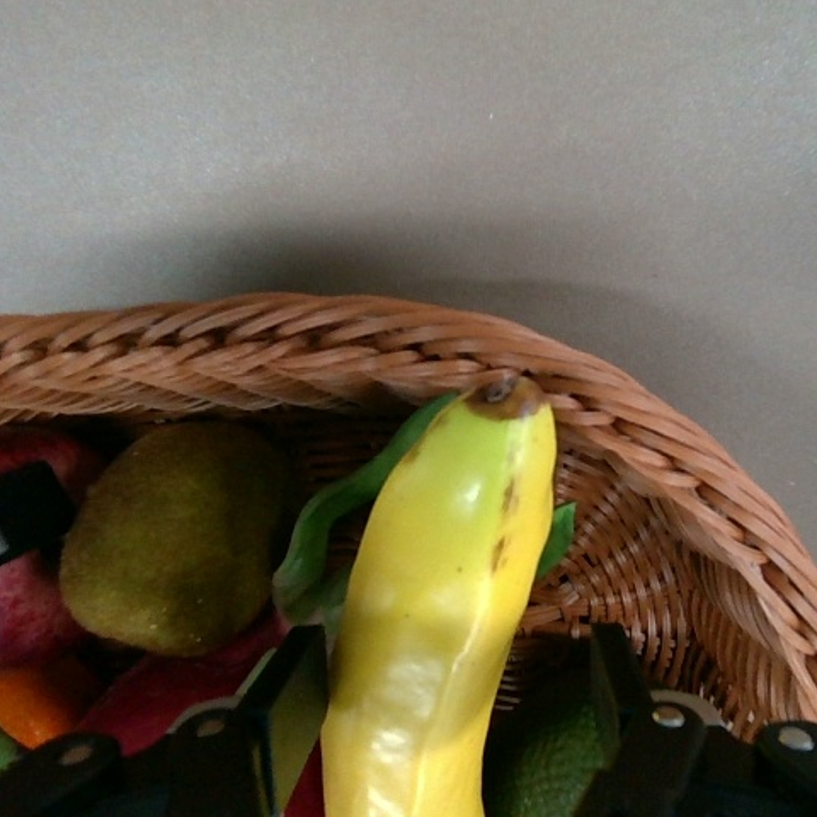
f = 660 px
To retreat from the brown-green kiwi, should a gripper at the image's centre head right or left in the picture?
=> Right.
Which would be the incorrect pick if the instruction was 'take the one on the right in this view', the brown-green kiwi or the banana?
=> The brown-green kiwi.
